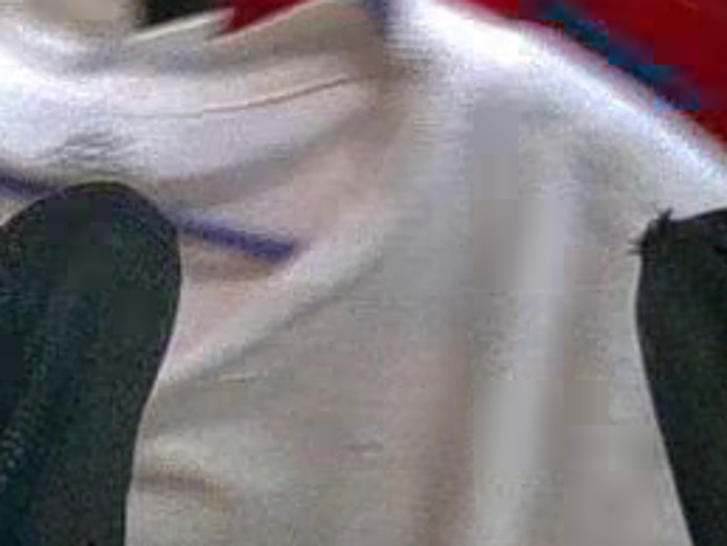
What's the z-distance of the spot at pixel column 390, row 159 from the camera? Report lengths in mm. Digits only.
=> 225
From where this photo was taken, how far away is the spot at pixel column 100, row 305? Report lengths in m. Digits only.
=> 0.079
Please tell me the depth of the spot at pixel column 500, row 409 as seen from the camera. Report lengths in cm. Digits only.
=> 24.5
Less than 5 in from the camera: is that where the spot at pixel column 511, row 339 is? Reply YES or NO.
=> NO
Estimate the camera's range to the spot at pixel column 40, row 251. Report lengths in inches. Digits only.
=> 3.3
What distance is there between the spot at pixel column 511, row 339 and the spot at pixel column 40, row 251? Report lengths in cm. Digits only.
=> 16.3
